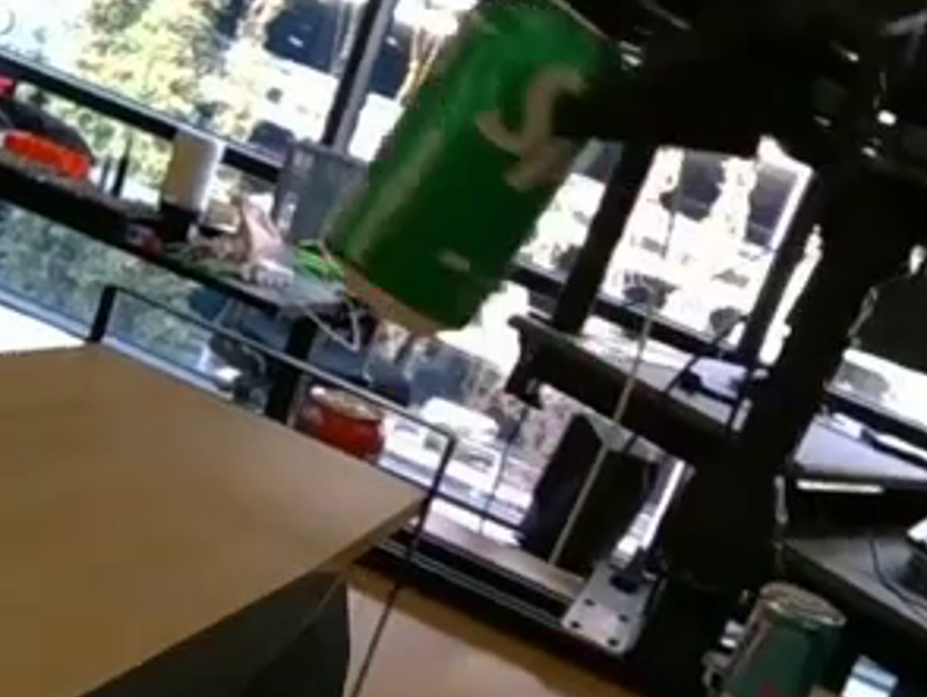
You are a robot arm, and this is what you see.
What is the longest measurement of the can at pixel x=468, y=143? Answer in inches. It comes to about 5 inches.
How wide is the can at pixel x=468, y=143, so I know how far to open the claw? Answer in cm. 6 centimeters wide.
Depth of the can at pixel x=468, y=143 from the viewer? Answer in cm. Approximately 35 centimeters.
